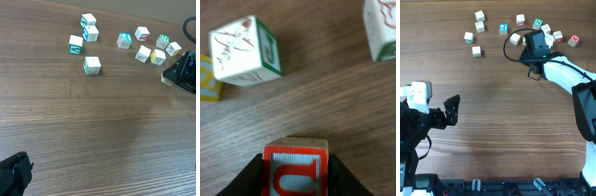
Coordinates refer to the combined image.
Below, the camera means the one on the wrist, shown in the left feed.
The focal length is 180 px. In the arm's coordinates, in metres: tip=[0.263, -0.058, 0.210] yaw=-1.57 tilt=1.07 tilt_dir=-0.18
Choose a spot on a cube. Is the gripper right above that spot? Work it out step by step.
Cube: pixel (164, 82)
Spot straight below the gripper: (71, 195)
Offset right in the picture ≈ 0.208 m
Offset up in the picture ≈ 0.276 m
Picture right, in the arm's axes = (cos(yaw), sin(yaw)) = (cos(-1.57), sin(-1.57)) = (0.001, -1.000)
Picture up, in the arm's axes = (-sin(yaw), cos(yaw)) = (1.000, 0.001)
Move = offset right × picture right + offset up × picture up = 0.208 × (0.001, -1.000) + 0.276 × (1.000, 0.001) = (0.276, -0.208) m
Target = tip + move = (0.263, -0.058) + (0.276, -0.208) = (0.539, -0.266) m
Distance to move = √(0.276² + (-0.208)²) = 0.346 m
Lined up (within 0.02 m)? 0.346 ≥ 0.02, so no
